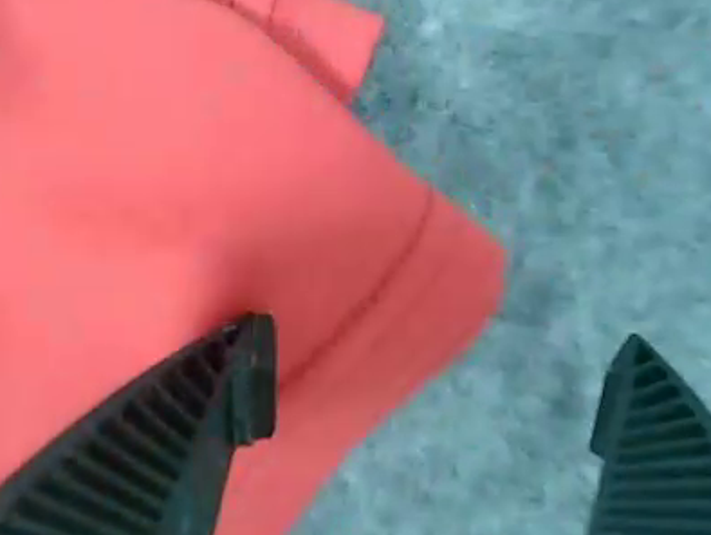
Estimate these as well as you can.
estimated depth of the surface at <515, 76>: 6.0 inches.
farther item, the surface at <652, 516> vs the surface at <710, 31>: The surface at <710, 31>.
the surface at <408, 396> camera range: 6.4 inches.
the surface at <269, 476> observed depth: 6.3 inches.
